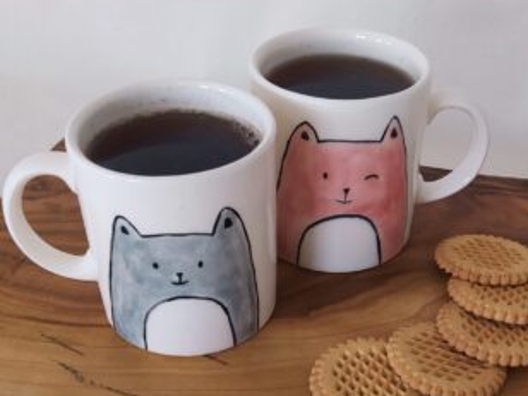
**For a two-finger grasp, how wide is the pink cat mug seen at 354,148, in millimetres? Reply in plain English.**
The breadth of the pink cat mug seen at 354,148 is about 94 mm.

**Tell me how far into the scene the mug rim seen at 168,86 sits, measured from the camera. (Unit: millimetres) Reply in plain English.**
The camera is separated from the mug rim seen at 168,86 by 641 mm.

